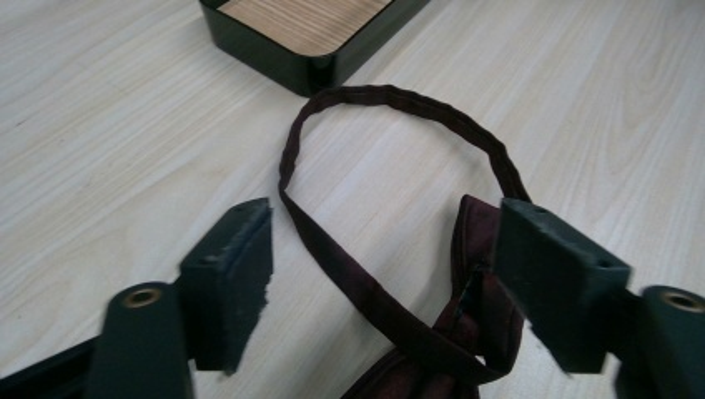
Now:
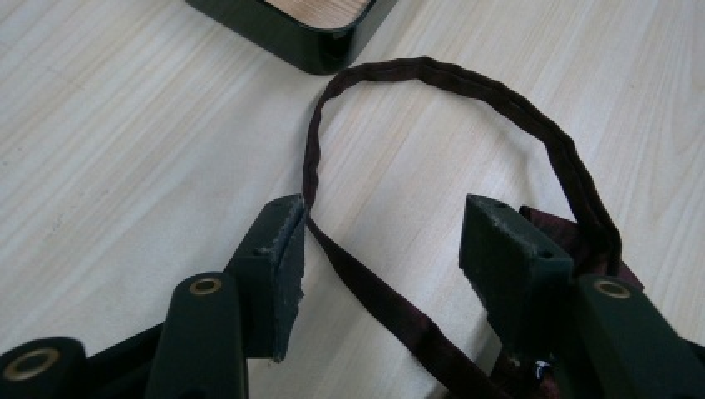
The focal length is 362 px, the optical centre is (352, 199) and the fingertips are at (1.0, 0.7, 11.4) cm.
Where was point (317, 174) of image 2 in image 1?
[296, 165]
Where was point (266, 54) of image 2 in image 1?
[270, 81]
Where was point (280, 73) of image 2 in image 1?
[278, 95]
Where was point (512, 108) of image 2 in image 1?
[460, 125]
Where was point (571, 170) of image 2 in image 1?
[503, 168]
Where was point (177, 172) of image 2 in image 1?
[186, 155]
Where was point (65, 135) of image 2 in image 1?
[109, 125]
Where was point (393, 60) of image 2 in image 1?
[364, 86]
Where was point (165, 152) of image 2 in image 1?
[180, 141]
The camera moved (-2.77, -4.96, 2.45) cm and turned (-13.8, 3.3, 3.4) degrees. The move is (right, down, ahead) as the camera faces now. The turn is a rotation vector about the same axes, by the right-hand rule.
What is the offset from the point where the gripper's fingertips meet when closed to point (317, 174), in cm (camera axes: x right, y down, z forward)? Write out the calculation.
Match in image 1: (296, 165)
Lens distortion: small
Corrected for the turn = (296, 165) rotated by (13.8, -3.3, -3.4) degrees = (266, 77)
Shift in y = 77 − 174 = -97 px
Pixels from centre = 77 − 199 = -122 px
Depth = (focal length × move down − pixels from centre × move ahead) / shift = (362 × (-4.96) − (-122) × 2.45) / (-97) = (-1795.52 − (-298.9)) / (-97) = -1496.62 / (-97) = 15.4 cm
Right of the camera = (x − centre x) × depth / focal length = (317 − 352) × 15.4 / 362 = -1.5 cm
Down from the camera = (y − centre y) × depth / focal length = (174 − 199) × 15.4 / 362 = -1.1 cm
From the fingertips = (right, down, depth) − fingertips = (-1.5, -1.1, 15.4) − (1.0, 0.7, 11.4) = (-2.5, -1.8, 4.0) cm
Would the fingertips close on that exact spot? no
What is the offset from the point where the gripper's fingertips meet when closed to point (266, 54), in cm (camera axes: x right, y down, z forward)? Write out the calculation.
Match in image 1: (270, 81)
Lens distortion: small
Corrected for the turn = (270, 81) rotated by (13.8, -3.3, -3.4) degrees = (226, -22)
Shift in y = -22 − 54 = -76 px
Pixels from centre = -22 − 199 = -221 px
Depth = (focal length × move down − pixels from centre × move ahead) / shift = (362 × (-4.96) − (-221) × 2.45) / (-76) = (-1795.52 − (-541.45)) / (-76) = -1254.07 / (-76) = 16.5 cm
Right of the camera = (x − centre x) × depth / focal length = (266 − 352) × 16.5 / 362 = -3.9 cm
Down from the camera = (y − centre y) × depth / focal length = (54 − 199) × 16.5 / 362 = -6.6 cm
From the fingertips = (right, down, depth) − fingertips = (-3.9, -6.6, 16.5) − (1.0, 0.7, 11.4) = (-4.9, -7.3, 5.1) cm
Would the fingertips close on that exact spot? no
